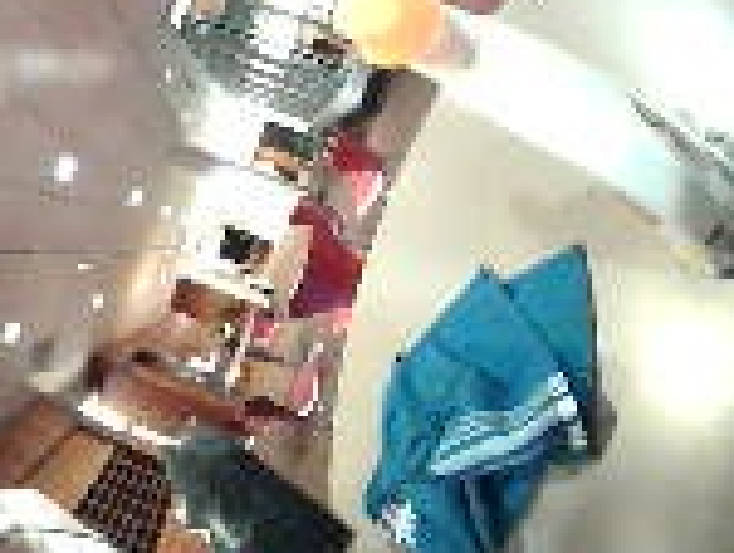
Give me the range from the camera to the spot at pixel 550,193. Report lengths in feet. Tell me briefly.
1.3 feet or so.
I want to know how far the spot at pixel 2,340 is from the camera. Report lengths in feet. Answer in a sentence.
It's about 8.1 feet away.
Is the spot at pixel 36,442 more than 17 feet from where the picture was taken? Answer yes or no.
No
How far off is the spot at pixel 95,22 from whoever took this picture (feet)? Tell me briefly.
Somewhere near 7.3 feet.
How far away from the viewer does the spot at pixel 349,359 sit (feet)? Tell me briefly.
Approximately 2.7 feet.
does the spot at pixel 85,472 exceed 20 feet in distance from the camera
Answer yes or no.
No
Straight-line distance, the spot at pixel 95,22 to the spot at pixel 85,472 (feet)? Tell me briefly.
Roughly 15.1 feet.
